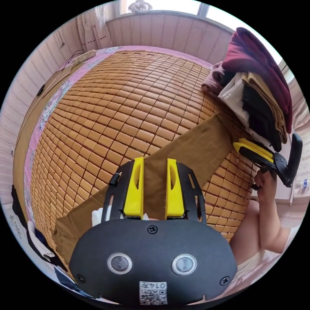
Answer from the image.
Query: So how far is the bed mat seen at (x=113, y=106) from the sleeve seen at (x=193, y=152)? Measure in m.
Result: About 0.238m
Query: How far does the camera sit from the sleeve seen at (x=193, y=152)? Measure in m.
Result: About 0.195m
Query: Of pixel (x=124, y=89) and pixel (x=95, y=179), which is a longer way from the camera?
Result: Pixel (x=124, y=89)
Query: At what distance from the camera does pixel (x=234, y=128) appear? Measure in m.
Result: About 0.212m
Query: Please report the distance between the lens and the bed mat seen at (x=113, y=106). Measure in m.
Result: About 0.208m
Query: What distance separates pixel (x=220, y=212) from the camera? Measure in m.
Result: About 0.175m
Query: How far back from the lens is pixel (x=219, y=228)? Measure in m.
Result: About 0.166m
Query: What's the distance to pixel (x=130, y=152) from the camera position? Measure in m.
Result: About 0.191m
